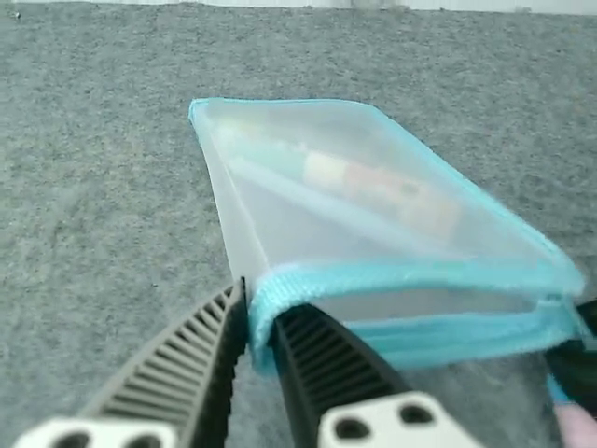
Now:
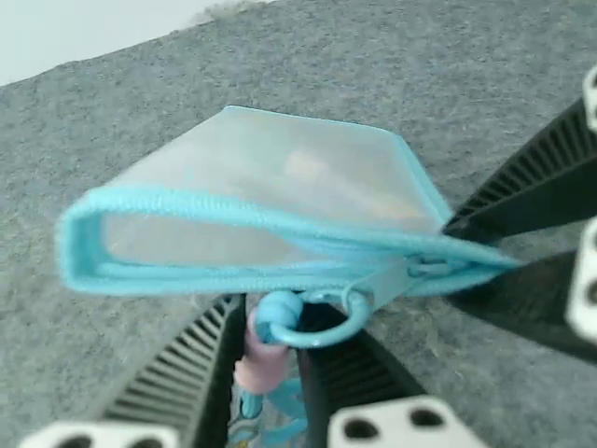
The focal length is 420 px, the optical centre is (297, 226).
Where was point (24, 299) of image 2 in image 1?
[88, 220]
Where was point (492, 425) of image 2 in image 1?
out of view
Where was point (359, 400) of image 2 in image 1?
on the gripper
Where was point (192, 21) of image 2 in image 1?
[330, 4]
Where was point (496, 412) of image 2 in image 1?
out of view
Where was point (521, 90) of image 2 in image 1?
out of view
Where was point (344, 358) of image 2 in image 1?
on the gripper
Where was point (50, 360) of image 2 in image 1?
[96, 292]
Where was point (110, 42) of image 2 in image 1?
out of view
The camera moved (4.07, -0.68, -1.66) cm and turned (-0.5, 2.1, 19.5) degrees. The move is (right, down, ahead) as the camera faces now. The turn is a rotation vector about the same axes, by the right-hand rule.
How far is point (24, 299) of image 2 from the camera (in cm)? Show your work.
In image 1: (88, 220)
Lens distortion: small
Corrected for the turn = (88, 220) rotated by (0.5, -2.1, -19.5) degrees = (78, 290)
Shift in x = 78 - 24 = 54 px
Pixels from centre = 78 - 297 = -219 px
Depth = (focal length · move right - pixels from centre · move ahead) / shift = (420 · 4.07 - (-219) · (-1.66)) / 54 = (1709.4 - 363.54) / 54 = 1345.86 / 54 = 24.9 cm
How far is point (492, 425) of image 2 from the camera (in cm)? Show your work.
In image 1: out of view, so can't triangulate
Estimated depth ≈ 18.0 cm
